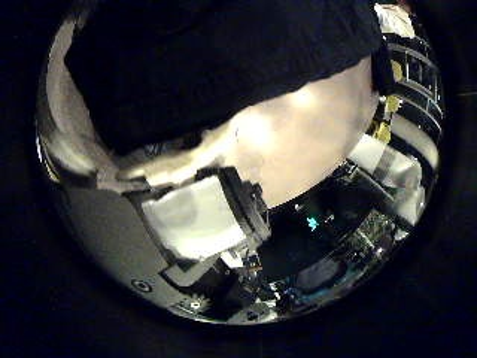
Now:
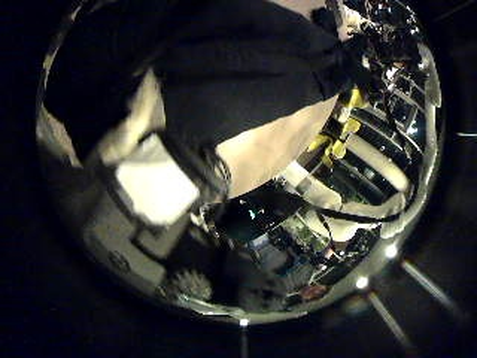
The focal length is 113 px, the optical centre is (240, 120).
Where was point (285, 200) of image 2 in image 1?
[355, 196]
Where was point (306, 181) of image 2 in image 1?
[386, 156]
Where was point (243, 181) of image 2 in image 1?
[315, 159]
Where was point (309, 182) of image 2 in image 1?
[391, 157]
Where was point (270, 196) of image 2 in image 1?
[335, 194]
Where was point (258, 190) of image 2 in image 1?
[318, 188]
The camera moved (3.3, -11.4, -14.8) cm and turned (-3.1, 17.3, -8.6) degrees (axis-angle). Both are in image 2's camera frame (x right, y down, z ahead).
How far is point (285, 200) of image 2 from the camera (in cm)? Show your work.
Same point in image 1: (355, 196)
Lens distortion: too large to triangulate
Estimated depth ~ 45.3 cm
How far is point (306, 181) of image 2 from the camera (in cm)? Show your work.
Same point in image 1: (386, 156)
Lens distortion: too large to triangulate
Estimated depth ~ 38.1 cm
